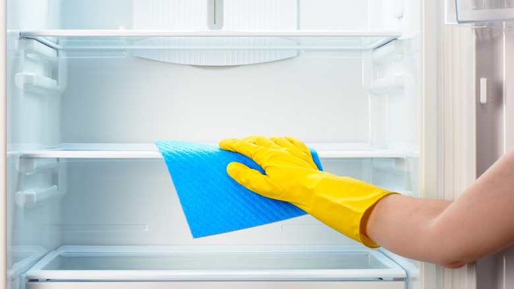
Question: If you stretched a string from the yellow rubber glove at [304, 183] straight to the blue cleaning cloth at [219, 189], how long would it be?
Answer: 9.9 centimeters

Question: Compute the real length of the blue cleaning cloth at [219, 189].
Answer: 18.0 centimeters

